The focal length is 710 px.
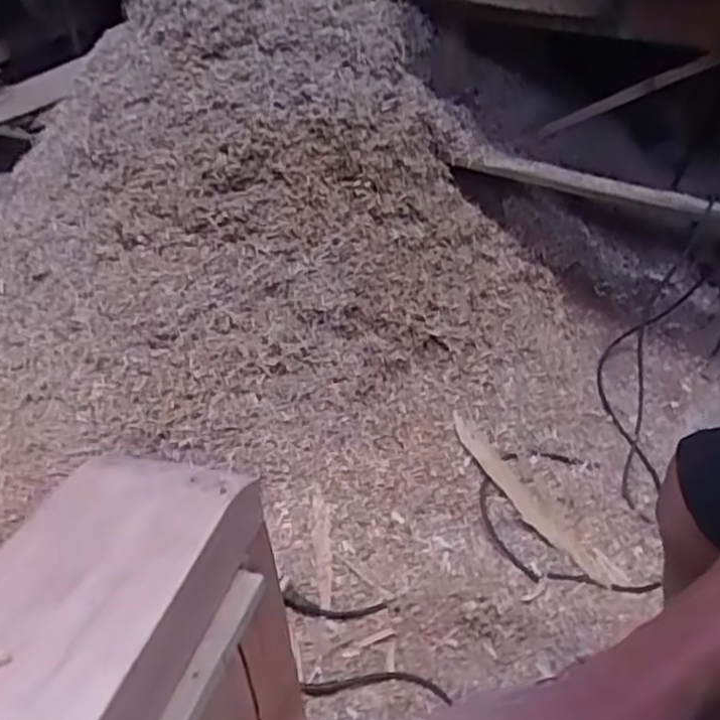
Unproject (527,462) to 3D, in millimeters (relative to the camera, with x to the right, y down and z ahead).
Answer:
(279, 171, 1170)

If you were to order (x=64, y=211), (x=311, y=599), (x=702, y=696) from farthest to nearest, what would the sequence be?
(x=64, y=211)
(x=311, y=599)
(x=702, y=696)

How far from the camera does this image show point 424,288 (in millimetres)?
1245

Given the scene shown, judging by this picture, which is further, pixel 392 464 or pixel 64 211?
pixel 64 211

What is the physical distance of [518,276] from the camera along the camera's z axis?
1.378 metres

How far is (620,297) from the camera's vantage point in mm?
1413

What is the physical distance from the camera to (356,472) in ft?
3.771

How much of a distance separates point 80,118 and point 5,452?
0.605 meters

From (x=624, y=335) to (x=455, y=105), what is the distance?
22.07 inches

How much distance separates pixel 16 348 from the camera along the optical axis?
1.337 meters

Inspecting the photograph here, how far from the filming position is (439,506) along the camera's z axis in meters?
1.128

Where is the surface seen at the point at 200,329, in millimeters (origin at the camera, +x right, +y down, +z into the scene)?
(-260, -50, 1179)

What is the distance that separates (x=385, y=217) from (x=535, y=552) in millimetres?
601

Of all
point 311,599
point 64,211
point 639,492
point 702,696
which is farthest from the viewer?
point 64,211

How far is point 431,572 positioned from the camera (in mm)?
1059

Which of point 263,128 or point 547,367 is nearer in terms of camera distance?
point 263,128

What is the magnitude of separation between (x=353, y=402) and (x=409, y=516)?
0.206m

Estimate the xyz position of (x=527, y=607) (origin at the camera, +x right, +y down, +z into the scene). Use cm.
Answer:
(23.9, 35.2, 100.7)

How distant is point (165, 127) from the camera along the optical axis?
3.807 feet

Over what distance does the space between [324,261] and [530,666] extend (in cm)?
68.5

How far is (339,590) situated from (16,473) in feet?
1.758

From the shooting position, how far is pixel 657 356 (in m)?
1.359

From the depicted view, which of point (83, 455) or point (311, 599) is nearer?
point (311, 599)
